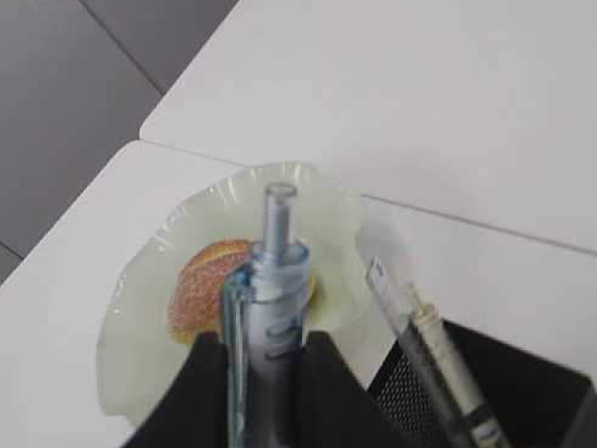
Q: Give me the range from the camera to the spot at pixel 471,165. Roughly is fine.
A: 43 cm
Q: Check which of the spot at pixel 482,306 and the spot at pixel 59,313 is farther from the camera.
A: the spot at pixel 59,313
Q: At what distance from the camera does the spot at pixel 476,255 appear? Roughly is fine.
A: 39 cm
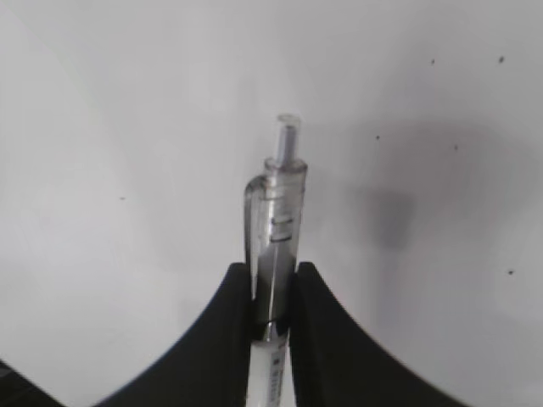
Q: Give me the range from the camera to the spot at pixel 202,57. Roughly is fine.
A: 13 cm
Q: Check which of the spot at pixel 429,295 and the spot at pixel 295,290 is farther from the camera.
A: the spot at pixel 429,295
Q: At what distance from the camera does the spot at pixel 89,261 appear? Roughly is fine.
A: 17 cm
